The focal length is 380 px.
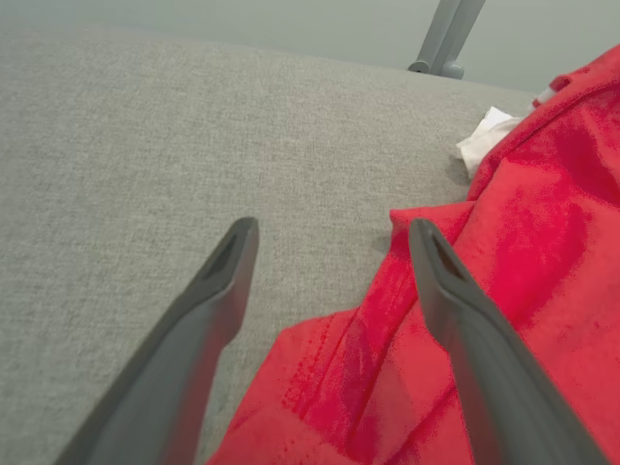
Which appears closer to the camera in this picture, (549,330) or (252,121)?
(549,330)

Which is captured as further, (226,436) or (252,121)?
(252,121)

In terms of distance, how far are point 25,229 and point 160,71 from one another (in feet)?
0.404

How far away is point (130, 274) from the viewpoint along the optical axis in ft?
0.477

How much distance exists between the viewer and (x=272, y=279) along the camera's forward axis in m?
0.154

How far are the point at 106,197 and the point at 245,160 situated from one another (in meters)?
0.064

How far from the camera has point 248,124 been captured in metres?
0.207

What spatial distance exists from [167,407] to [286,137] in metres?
0.164

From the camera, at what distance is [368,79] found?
0.257 meters

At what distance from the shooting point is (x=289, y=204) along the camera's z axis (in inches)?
7.00

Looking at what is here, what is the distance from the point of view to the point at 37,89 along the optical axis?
19.7 cm

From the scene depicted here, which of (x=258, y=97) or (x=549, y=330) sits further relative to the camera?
(x=258, y=97)

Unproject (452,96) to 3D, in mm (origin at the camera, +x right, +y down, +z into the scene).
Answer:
(102, -97, 263)

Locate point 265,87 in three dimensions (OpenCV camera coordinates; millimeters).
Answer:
(-27, -90, 231)

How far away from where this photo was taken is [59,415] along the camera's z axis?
0.117 meters

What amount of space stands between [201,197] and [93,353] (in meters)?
0.074

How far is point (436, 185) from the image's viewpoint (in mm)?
201

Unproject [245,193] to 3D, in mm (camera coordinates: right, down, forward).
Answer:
(-30, -18, 177)

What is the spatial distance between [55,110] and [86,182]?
5.6cm

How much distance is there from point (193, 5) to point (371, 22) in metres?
0.222

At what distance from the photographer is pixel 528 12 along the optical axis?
1.605 feet
